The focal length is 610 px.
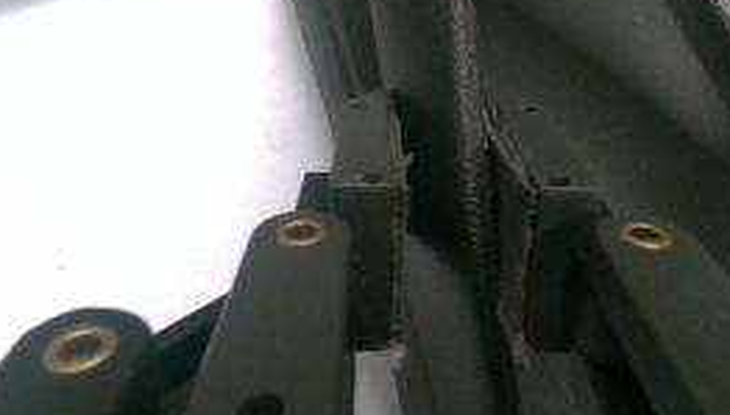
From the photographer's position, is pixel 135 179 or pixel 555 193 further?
pixel 135 179

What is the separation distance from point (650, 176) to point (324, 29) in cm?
9.2

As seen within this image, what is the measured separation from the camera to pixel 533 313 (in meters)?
0.084

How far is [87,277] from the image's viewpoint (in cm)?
13.1

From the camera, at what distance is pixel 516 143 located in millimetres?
89

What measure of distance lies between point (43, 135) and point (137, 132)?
0.021 m

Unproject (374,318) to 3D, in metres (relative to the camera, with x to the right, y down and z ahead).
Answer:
(0.001, 0.015, 0.083)

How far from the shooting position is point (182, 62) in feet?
0.513

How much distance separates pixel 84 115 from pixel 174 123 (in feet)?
0.069

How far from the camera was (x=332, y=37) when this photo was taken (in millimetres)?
150

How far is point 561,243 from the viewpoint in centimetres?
8.0

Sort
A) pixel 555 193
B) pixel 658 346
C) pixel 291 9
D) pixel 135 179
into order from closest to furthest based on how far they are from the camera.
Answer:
pixel 658 346 → pixel 555 193 → pixel 135 179 → pixel 291 9

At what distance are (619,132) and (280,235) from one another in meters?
0.116

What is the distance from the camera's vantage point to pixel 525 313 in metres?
0.084

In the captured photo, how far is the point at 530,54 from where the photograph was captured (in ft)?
0.542

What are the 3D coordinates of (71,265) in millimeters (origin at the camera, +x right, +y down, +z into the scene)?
(-62, 12, 132)

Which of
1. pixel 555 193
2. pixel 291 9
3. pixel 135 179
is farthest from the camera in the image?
pixel 291 9

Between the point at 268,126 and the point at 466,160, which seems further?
the point at 268,126

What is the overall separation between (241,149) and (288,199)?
0.058 feet

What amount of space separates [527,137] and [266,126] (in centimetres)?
7.8

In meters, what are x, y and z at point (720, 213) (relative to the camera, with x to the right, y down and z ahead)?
(0.090, 0.002, 0.149)

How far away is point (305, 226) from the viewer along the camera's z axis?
7.7cm

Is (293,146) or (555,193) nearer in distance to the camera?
(555,193)
